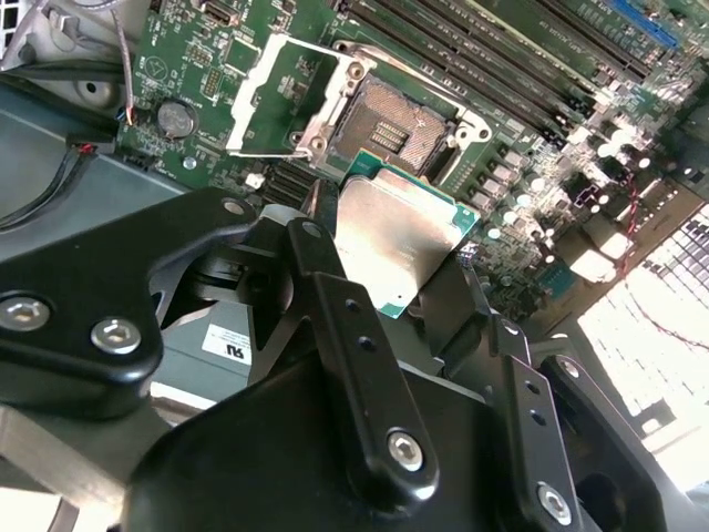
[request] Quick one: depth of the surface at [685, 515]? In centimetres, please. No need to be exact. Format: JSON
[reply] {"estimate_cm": 8}
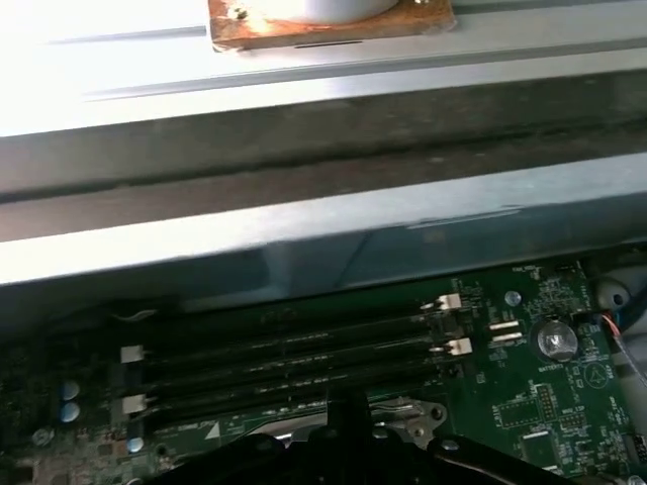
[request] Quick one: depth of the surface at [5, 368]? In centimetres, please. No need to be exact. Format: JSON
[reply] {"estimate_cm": 18}
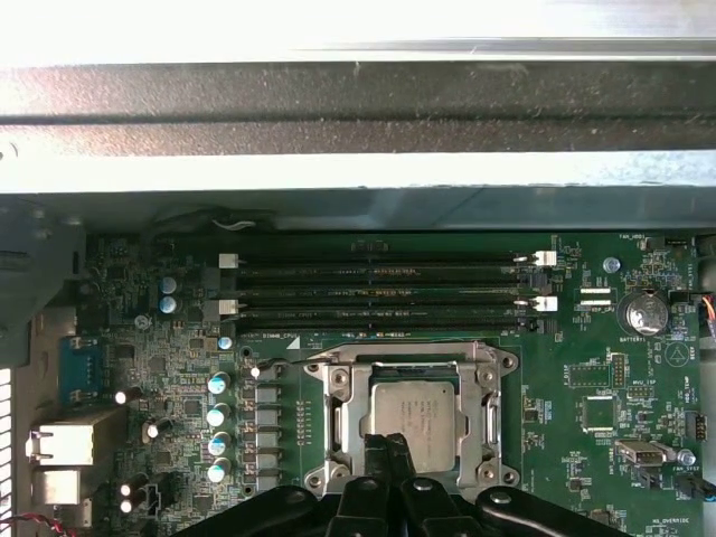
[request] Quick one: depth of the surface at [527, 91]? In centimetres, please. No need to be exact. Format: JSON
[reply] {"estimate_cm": 6}
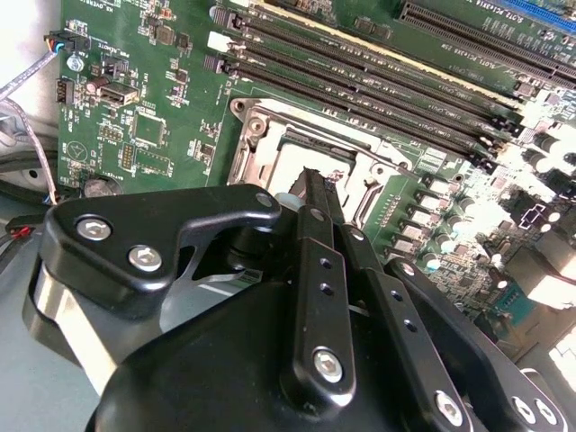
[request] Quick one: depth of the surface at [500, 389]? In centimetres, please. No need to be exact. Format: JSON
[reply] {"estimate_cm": 8}
